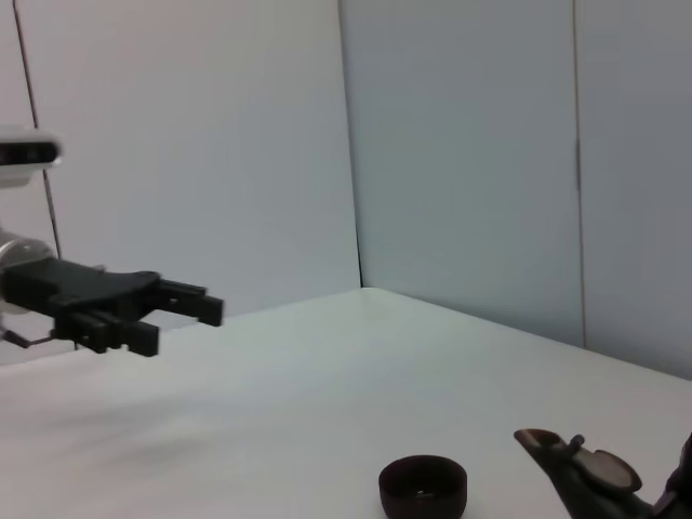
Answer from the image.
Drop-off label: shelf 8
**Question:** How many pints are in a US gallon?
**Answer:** There are eight US pints in a US gallon.

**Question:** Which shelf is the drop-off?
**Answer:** Shelf 8

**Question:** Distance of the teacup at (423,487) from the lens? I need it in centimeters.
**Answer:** About 39 centimeters

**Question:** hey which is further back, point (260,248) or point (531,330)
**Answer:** Point (260,248)

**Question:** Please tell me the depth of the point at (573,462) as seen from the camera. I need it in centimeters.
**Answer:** About 27 centimeters

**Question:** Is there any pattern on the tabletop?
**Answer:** No, it's plain white

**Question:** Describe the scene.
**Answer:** A white surface sits in front of pale, plain panels that meet at a corner. A white robot arm with a black gripper reaches in from the left. Near the bottom are a small dark round cup and, to its right, a dark object with an open, tube-like end.

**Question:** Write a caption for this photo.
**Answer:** A robot arm with a black gripper reaches over a white table with a small dark cup on it.

